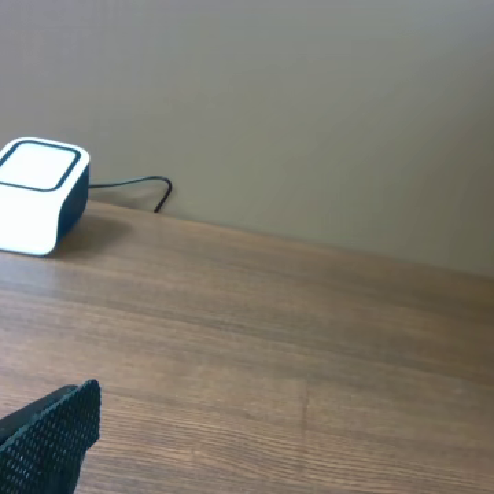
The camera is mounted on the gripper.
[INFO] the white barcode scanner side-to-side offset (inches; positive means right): -11.0
